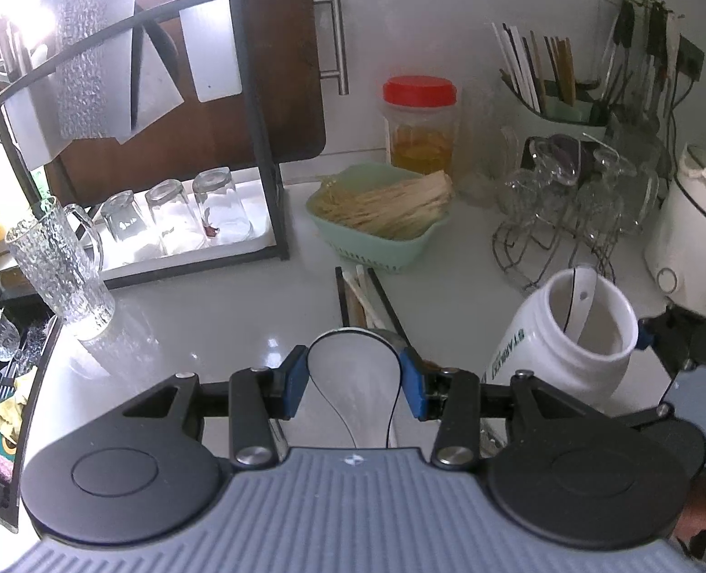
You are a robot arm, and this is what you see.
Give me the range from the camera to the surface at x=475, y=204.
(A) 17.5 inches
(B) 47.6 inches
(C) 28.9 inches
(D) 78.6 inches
A
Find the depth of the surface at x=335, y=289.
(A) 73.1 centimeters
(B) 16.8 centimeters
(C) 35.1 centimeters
C
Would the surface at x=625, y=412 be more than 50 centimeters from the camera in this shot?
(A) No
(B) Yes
A
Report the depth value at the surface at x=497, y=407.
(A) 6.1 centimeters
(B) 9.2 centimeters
B
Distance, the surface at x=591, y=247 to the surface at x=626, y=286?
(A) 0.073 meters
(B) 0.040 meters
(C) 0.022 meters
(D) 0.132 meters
A
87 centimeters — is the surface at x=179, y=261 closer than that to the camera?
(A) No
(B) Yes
B
